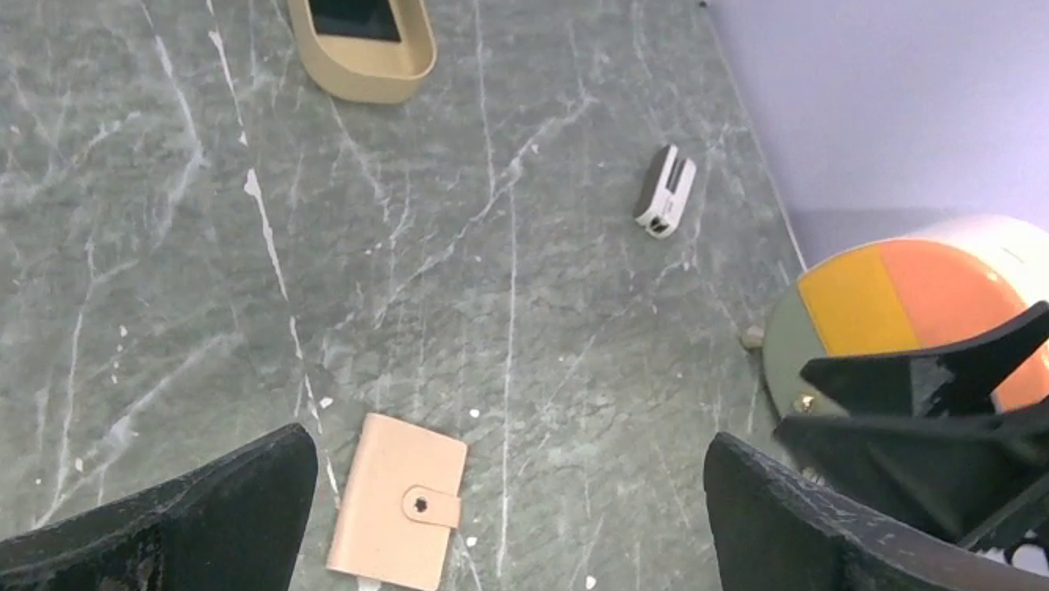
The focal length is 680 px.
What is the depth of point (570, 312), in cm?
59.8
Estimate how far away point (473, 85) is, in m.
0.617
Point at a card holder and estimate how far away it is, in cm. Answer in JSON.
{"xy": [400, 514], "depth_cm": 44.8}
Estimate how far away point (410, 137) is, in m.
0.563
